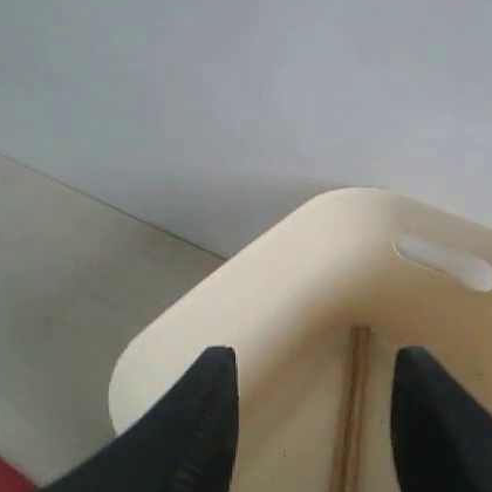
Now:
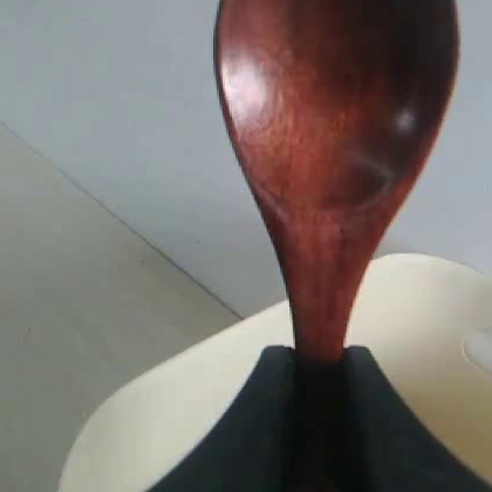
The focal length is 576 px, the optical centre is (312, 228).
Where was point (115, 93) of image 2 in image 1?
[88, 112]
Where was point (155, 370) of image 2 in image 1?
[151, 325]
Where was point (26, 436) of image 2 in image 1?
[99, 392]
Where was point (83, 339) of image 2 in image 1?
[122, 314]
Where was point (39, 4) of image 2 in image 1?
[5, 53]
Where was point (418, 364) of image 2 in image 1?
[369, 269]
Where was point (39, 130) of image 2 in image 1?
[40, 155]
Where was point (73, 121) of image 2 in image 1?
[64, 142]
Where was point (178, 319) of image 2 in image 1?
[191, 280]
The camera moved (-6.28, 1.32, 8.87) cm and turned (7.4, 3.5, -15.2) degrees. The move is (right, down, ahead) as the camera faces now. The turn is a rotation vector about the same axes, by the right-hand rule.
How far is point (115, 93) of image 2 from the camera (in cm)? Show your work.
Same point in image 1: (88, 112)
Lens distortion: small
Without the rotation = (88, 112) rotated by (-7.4, -3.5, 15.2) degrees = (82, 126)
Disparity in x = 82 − 115 = -33 px
Pixels from centre = 82 − 312 = -230 px
Depth = (focal length × move right − pixels from centre × move ahead) ÷ disparity = (576 × (-6.28) − (-230) × 8.87) ÷ (-33) = (-3617.28 − (-2040.1)) ÷ (-33) = -1577.18 ÷ (-33) = 47.8 cm
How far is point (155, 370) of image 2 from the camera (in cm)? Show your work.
Same point in image 1: (151, 325)
Lens distortion: small
Without the rotation = (151, 325) rotated by (-7.4, -3.5, 15.2) degrees = (77, 352)
Disparity in x = 77 − 155 = -78 px
Pixels from centre = 77 − 312 = -235 px
Depth = (focal length × move right − pixels from centre × move ahead) ÷ disparity = (576 × (-6.28) − (-235) × 8.87) ÷ (-78) = (-3617.28 − (-2084.45)) ÷ (-78) = -1532.83 ÷ (-78) = 19.7 cm
